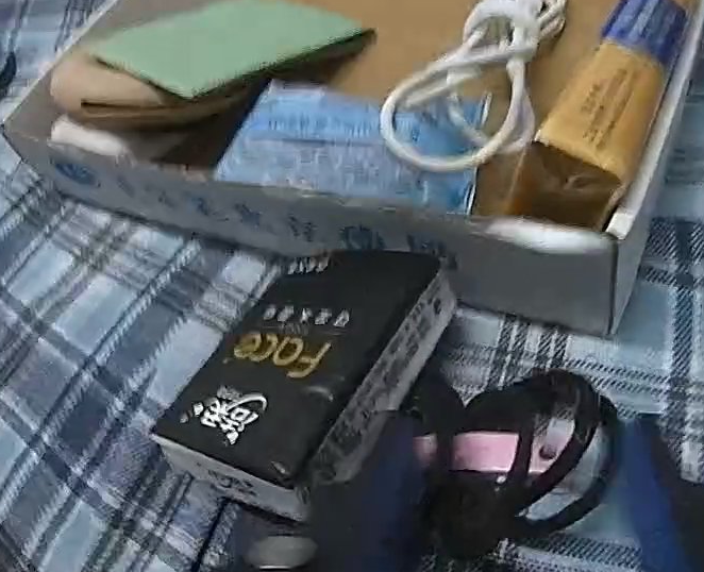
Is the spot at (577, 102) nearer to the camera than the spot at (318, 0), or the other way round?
The spot at (577, 102) is the nearer one.
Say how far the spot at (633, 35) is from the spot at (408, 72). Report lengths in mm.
I get 110 mm.
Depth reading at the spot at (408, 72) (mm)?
Approximately 228 mm.
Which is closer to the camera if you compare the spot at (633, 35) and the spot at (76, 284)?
The spot at (633, 35) is the nearer one.
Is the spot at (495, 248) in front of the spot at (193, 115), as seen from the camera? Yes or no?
Yes.
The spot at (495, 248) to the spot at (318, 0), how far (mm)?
~194 mm
